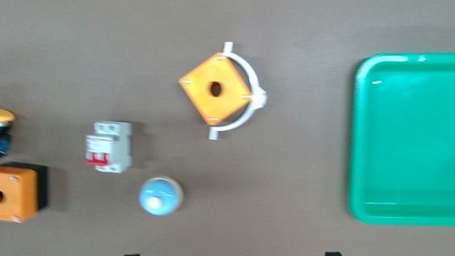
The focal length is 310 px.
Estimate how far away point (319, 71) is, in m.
0.482
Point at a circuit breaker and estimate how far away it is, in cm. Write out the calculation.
Pixel: (109, 155)
Edge pixels: (108, 121), (108, 172)
Size in pixels = 172 − 121 = 51 px
Real size ≈ 7.8 cm
Depth = focal length × real size / size in pixels = 310 × 7.8 / 51 = 47.4 cm
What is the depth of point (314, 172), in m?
0.511
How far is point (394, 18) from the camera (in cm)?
46.2
